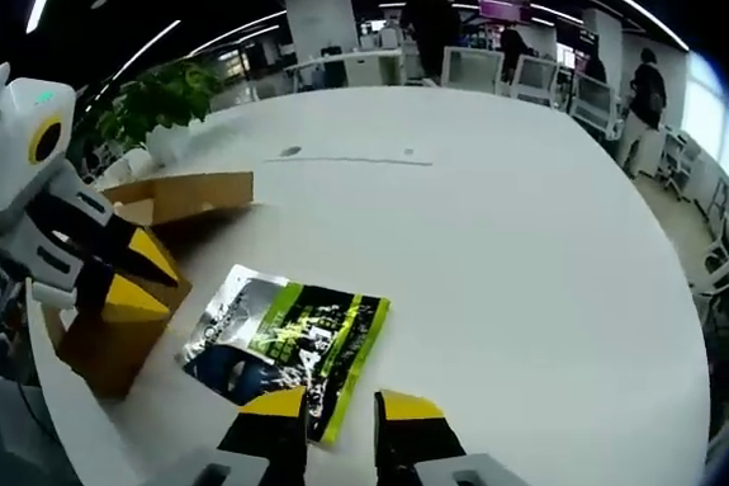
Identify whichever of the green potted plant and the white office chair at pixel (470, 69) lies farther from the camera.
The white office chair
